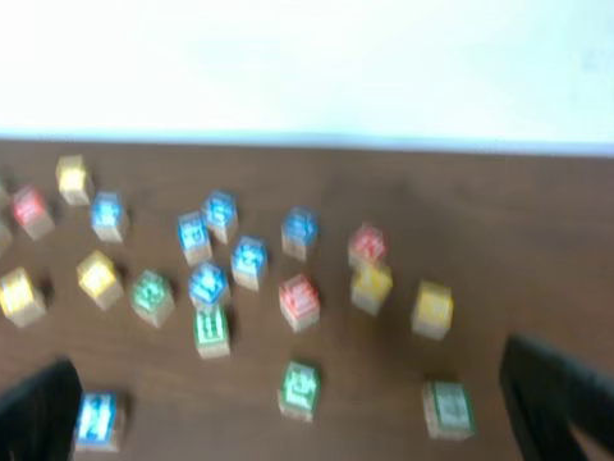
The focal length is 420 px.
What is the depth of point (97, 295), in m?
0.43
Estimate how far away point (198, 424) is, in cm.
37.5
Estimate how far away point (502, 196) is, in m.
0.53
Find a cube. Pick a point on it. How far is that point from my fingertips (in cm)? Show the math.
Where the fingertips would meet: at (274, 381), depth ≈ 9.5 cm
Cube: at (298, 395), depth ≈ 36.0 cm
Ahead = object depth − fingertip depth = 36.0 − 9.5 = 26.5 cm
Right of the fingertips ≈ 2.0 cm
Down from the fingertips ≈ 11.0 cm
Straight-line distance = √(ahead² + right² + down²) = √(26.5² + 2.0² + 11.0²) = 28.8 cm
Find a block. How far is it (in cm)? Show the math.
Pixel: (447, 401)
Edges: (425, 414), (471, 407)
Apparent size = √((471 − 425)² + (414 − 407)²) = 47 px
True size ≈ 3.9 cm
Distance = focal length × true size / apparent size = 420 × 3.9 / 47 = 34.9 cm
